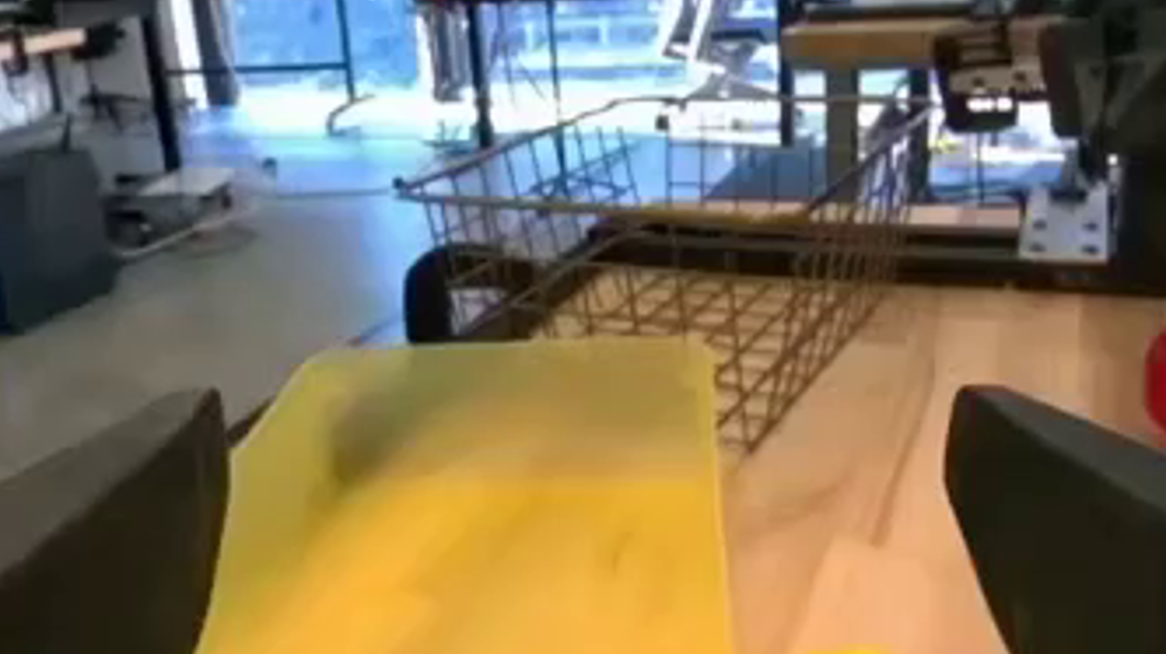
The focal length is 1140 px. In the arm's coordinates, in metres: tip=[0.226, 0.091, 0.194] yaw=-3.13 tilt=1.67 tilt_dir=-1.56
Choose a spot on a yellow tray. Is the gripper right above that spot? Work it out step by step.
Yellow tray: at (474, 589)
Going straight down, the gripper lands: below the picture
Gap right in the picture: about -0.032 m
Gap up in the picture: about 0.306 m
Picture right, in the arm's axes = (cos(yaw), sin(yaw)) = (cos(-3.13), sin(-3.13)) = (-1.000, -0.012)
Picture up, in the arm's axes = (-sin(yaw), cos(yaw)) = (0.012, -1.000)
Move = gap right * picture right + gap up * picture up = -0.032 * (-1.000, -0.012) + 0.306 * (0.012, -1.000) = (0.036, -0.306) m
Goal = tip + move = (0.226, 0.091) + (0.036, -0.306) = (0.262, -0.215) m
Length of the move = sqrt(0.036^2 + (-0.306)^2) = 0.308 m
Lined up (within 0.02 m)? 0.308 >= 0.02, so no
